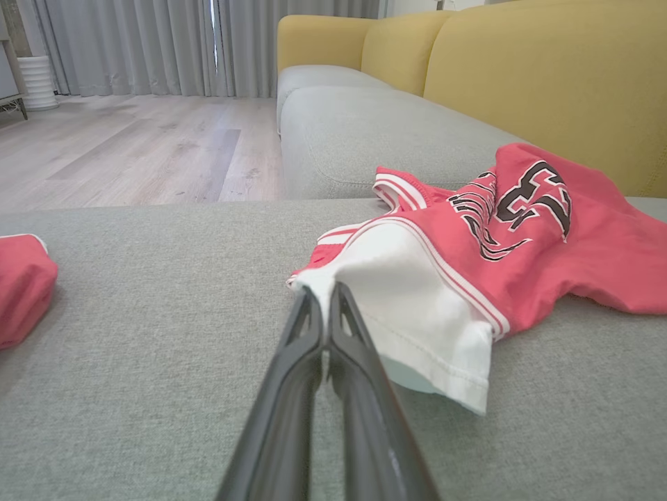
(1) Estimate the distance from the camera to the point at <33, 398>. Answer in centimeters. Round it. Answer in a sentence.
Solution: It's 15 centimetres away.
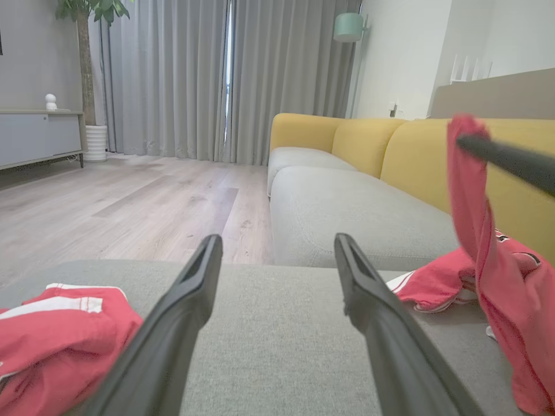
(2) Estimate the distance from the camera to the point at <356, 120>. Answer in centimeters. Round it. Answer in a sentence.
Solution: It's 234 centimetres away.
